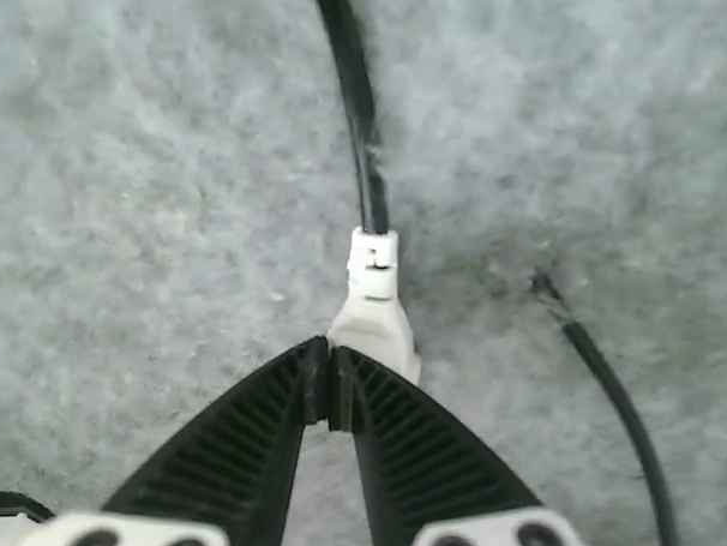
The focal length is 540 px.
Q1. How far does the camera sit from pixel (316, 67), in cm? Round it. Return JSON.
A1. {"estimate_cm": 10}

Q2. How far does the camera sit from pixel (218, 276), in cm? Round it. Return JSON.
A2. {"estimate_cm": 13}

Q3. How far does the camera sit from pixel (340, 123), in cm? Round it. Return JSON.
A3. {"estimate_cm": 10}

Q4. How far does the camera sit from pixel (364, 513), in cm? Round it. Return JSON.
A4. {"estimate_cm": 17}

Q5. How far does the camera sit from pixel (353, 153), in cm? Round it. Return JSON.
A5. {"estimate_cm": 11}

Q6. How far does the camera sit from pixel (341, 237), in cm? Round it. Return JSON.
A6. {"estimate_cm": 12}

